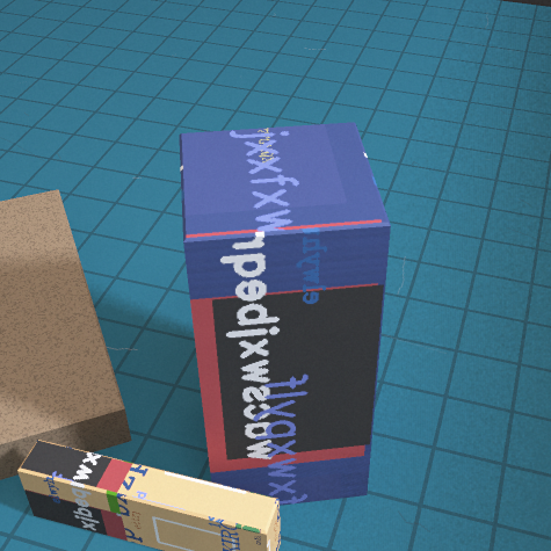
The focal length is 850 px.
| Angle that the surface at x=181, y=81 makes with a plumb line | 90 deg |
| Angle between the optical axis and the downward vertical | 49 deg |
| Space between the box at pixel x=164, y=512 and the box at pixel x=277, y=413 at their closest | 0.5cm |
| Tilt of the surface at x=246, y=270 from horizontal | 90 deg |
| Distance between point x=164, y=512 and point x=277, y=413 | 4.8cm |
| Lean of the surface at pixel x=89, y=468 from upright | 90 deg |
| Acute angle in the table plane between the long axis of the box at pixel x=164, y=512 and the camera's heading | 71 deg |
